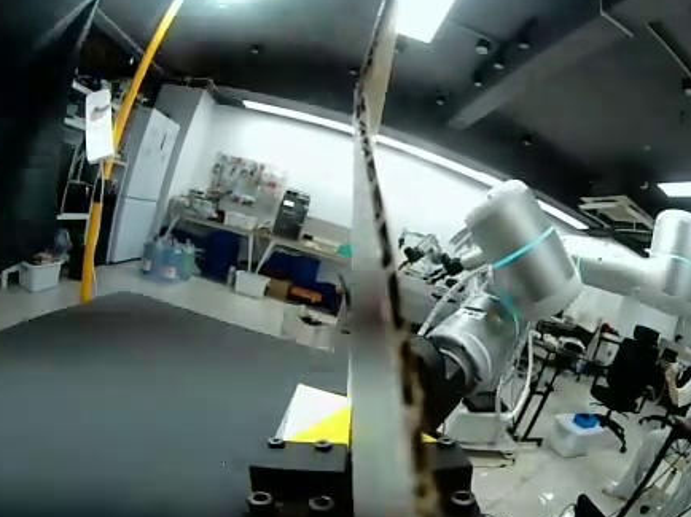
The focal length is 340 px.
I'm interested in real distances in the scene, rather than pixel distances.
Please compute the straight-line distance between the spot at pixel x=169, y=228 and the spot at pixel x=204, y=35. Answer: 2.68 metres
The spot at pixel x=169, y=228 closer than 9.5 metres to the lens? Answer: yes
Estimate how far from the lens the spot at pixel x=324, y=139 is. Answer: 4.73 metres
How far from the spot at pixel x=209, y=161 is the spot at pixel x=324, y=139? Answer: 1.76 metres
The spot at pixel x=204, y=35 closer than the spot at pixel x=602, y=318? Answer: yes
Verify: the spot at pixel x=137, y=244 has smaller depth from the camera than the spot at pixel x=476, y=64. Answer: no
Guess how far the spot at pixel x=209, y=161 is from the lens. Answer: 4.70 metres
